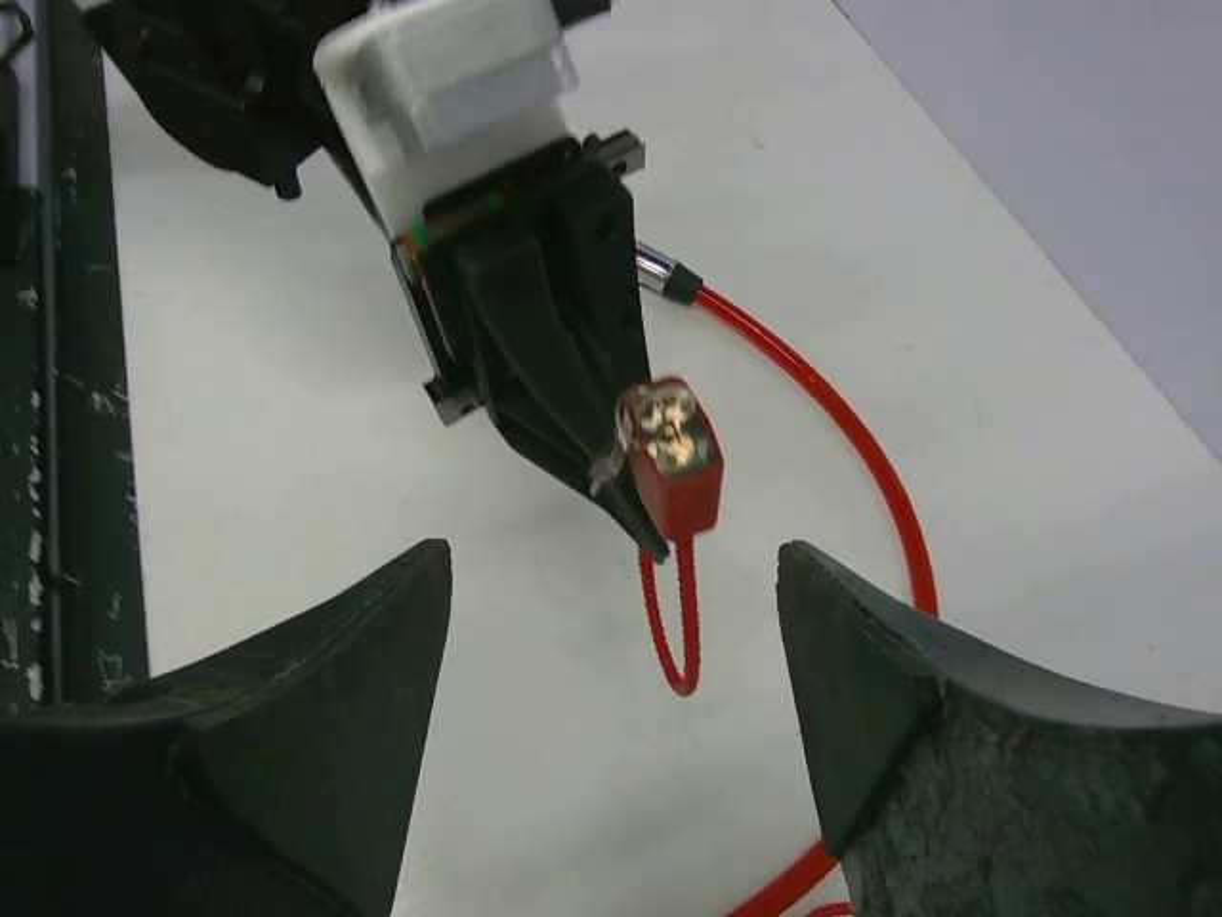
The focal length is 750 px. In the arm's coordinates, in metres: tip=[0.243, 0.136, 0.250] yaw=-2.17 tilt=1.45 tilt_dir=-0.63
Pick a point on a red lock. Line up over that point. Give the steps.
Red lock: pixel (676, 463)
Going straight down, the gripper lands at: (529, 781)
Offset right in the picture ≈ 0.018 m
Offset up in the picture ≈ 0.034 m
Picture right, in the arm's axes = (cos(yaw), sin(yaw)) = (cos(-2.17), sin(-2.17)) = (-0.564, -0.826)
Picture up, in the arm's axes = (-sin(yaw), cos(yaw)) = (0.826, -0.564)
Move = offset right · picture right + offset up · picture up = 0.018 · (-0.564, -0.826) + 0.034 · (0.826, -0.564) = (0.018, -0.034) m
Goal = tip + move = (0.243, 0.136) + (0.018, -0.034) = (0.261, 0.102) m
Length of the move = √(0.018² + (-0.034)²) = 0.038 m
Lined up already (within 0.02 m)? 0.038 ≥ 0.02, so no
